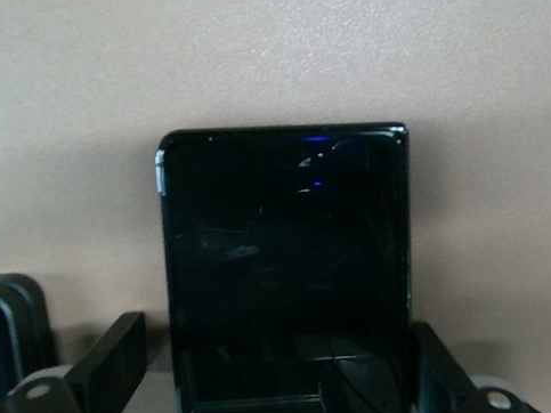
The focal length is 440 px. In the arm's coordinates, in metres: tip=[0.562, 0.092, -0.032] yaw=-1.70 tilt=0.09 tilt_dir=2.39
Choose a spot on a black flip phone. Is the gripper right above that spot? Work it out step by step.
Black flip phone: pixel (284, 268)
Where the gripper would land: (277, 326)
Gap right in the picture ≈ 0.008 m
Gap up in the picture ≈ 0.039 m
Picture right, in the arm's axes = (cos(yaw), sin(yaw)) = (cos(-1.70), sin(-1.70)) = (-0.129, -0.992)
Picture up, in the arm's axes = (-sin(yaw), cos(yaw)) = (0.992, -0.129)
Move = gap right × picture right + gap up × picture up = 0.008 × (-0.129, -0.992) + 0.039 × (0.992, -0.129) = (0.038, -0.013) m
Target = tip + move = (0.562, 0.092) + (0.038, -0.013) = (0.600, 0.079) m
Length of the move = √(0.038² + (-0.013)²) = 0.040 m
Lined up (within 0.02 m)? 0.040 ≥ 0.02, so no
